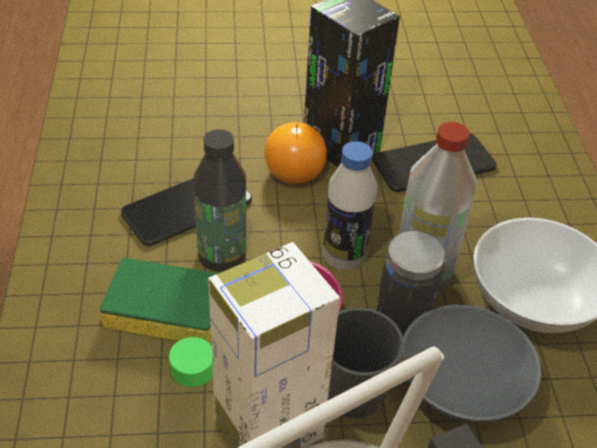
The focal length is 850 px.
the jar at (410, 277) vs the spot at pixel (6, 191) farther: spot at pixel (6, 191)
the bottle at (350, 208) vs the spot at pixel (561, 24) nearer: bottle at (350, 208)
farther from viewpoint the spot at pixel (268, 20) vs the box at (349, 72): spot at pixel (268, 20)
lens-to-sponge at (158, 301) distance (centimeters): 86
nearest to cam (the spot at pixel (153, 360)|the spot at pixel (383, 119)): spot at pixel (153, 360)
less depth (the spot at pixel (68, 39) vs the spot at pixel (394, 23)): spot at pixel (394, 23)
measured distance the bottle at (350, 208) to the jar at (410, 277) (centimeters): 10
